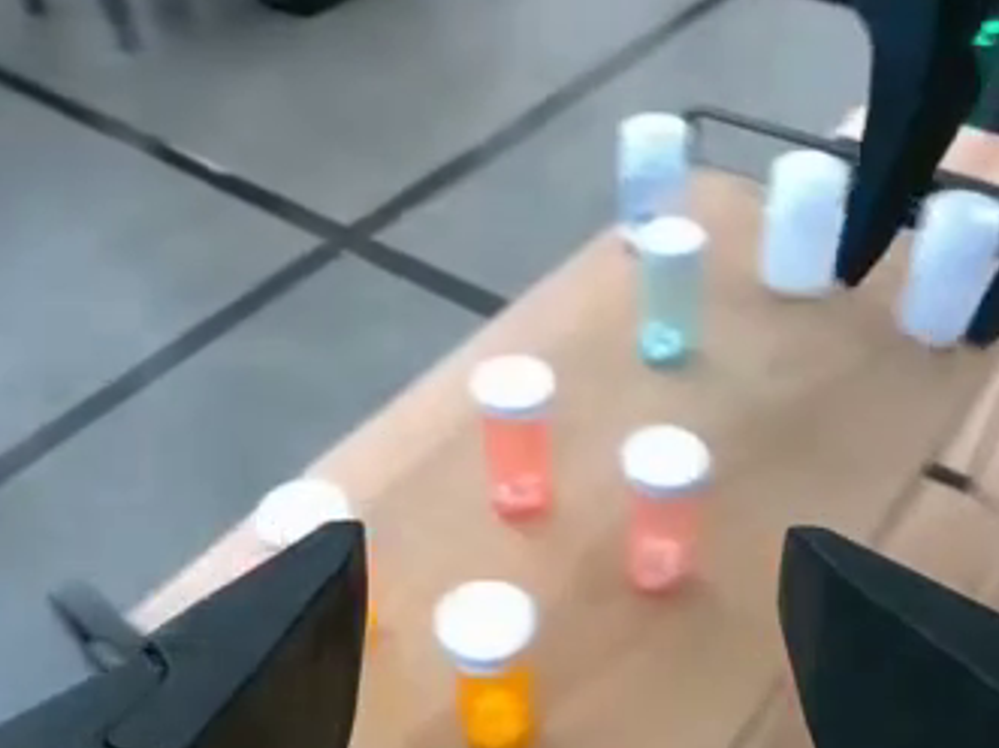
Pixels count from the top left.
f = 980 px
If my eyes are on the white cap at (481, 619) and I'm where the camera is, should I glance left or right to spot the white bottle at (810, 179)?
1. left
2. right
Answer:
2. right
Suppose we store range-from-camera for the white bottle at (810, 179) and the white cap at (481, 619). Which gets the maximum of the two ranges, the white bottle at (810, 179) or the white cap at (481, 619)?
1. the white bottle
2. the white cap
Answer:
1. the white bottle
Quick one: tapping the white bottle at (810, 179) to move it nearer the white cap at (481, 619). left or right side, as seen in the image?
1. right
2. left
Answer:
1. right
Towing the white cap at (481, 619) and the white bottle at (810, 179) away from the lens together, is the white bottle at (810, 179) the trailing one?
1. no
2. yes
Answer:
1. no
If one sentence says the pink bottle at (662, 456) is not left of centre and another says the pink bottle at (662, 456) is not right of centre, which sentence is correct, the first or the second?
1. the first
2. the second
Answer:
1. the first
